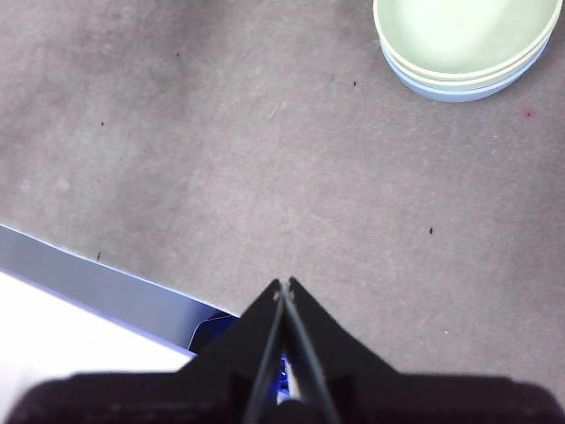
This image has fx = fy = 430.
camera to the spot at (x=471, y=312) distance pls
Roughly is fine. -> 35 cm.
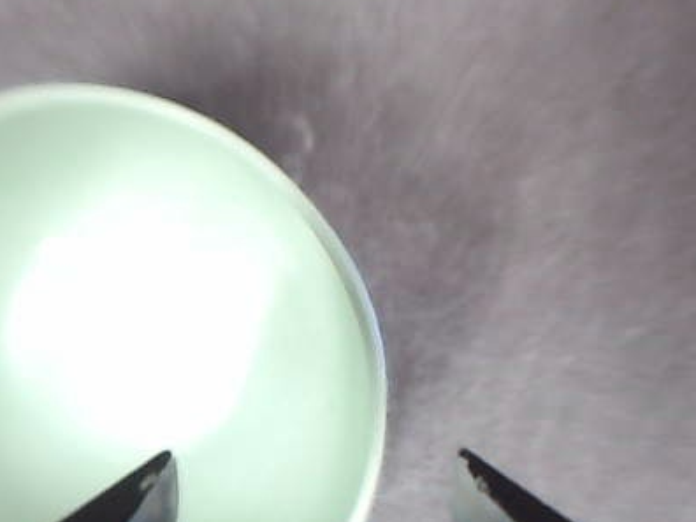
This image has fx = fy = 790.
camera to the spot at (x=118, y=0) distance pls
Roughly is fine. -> 25 cm.
